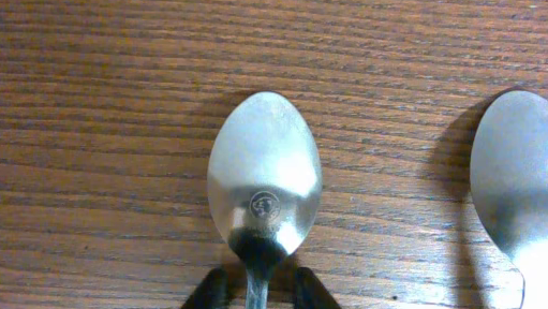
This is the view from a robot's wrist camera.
From this vantage point, how far off is pixel (328, 138) (centimetres)? Leave out the unit.
Answer: 9.5
Depth reading at pixel (327, 252) (centimetres)? Leave out the unit.
Answer: 9.8
Please report the distance between the lens and pixel (529, 53). Report lengths in centimetres. Leave out the unit.
Answer: 9.4
Can you tell if pixel (192, 94) is more than 6 cm away from the camera? (Y/N)
Answer: Y.
distance camera pixel (67, 184)
Report lengths in centimetres. Leave out the unit.
Answer: 9.5
In this picture, how far from the camera is pixel (11, 244) (centimetres)? Leave out the unit.
Answer: 9.7
